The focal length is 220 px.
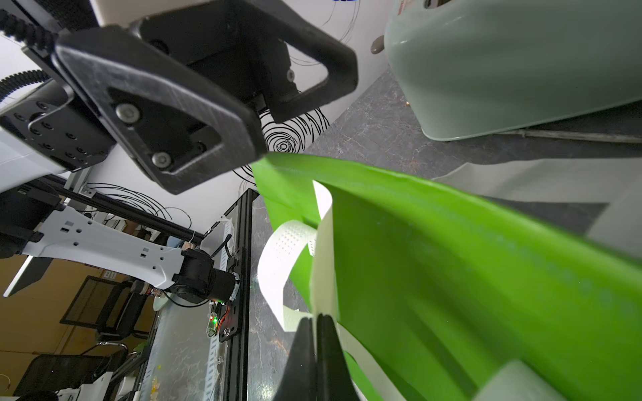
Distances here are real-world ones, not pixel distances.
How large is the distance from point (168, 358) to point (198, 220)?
15.13 inches

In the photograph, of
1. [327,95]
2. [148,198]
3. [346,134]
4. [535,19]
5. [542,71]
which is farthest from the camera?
[148,198]

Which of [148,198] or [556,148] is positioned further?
[148,198]

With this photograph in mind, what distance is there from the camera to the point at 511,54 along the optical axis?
0.198 metres

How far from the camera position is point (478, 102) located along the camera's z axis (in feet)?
0.806

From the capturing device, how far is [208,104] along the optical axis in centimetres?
6.9

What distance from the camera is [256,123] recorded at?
6.7 cm

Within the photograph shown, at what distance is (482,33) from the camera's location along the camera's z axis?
0.194m

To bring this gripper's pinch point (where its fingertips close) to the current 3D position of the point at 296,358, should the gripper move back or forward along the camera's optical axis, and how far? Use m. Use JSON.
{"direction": "back", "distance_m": 0.025}

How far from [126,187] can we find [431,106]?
0.811 meters

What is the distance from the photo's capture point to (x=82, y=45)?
0.251ft

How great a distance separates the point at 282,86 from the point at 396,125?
33.0 cm

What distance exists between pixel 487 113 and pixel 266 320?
0.450 metres

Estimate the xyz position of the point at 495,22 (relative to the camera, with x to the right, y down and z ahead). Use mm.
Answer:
(150, -137, 185)

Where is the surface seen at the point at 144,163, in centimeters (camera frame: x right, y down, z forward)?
(-8.0, -1.6, 10.6)

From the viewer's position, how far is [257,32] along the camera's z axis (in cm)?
11.9

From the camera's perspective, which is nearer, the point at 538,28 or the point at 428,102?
the point at 538,28

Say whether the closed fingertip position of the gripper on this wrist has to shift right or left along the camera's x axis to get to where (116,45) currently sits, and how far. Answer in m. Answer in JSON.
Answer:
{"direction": "left", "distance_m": 0.069}

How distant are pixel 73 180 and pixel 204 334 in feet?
1.679

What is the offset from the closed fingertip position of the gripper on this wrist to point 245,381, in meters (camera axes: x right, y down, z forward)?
(-0.124, 0.254, 0.308)

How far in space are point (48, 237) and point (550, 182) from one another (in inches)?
24.33

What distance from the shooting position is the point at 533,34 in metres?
0.183

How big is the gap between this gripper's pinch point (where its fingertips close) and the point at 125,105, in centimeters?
11.5

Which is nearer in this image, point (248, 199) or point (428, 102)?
point (428, 102)

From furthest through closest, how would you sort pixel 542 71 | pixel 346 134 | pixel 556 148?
1. pixel 346 134
2. pixel 556 148
3. pixel 542 71

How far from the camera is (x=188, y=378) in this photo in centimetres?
51.5

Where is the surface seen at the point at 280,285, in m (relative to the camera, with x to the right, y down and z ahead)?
(-0.019, 0.044, 0.124)
